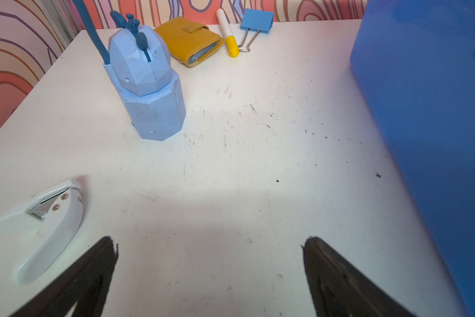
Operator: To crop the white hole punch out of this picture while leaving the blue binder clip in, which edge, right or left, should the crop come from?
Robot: Left
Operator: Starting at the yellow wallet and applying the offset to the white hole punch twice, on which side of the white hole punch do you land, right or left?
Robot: Left
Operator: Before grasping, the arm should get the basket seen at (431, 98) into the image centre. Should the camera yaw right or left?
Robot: Right
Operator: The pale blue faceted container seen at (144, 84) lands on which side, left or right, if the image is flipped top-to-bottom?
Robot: Left
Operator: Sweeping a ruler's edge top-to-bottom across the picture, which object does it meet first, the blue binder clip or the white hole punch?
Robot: The blue binder clip
